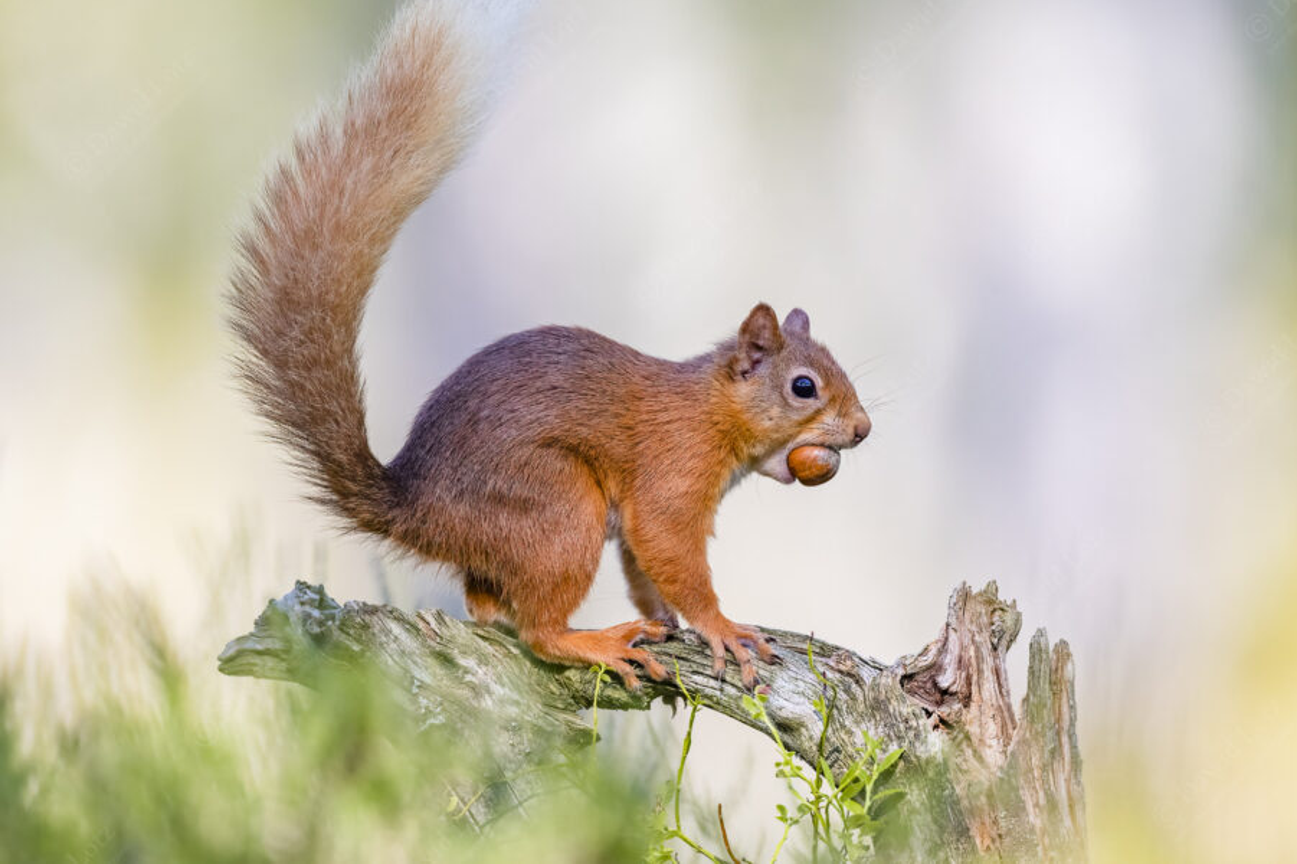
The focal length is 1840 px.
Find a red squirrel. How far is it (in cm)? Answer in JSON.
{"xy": [524, 392], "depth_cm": 77.9}
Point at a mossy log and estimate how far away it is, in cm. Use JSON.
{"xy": [904, 704], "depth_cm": 67.5}
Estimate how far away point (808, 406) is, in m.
0.838
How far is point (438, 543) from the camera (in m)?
0.771
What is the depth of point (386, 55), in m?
0.757
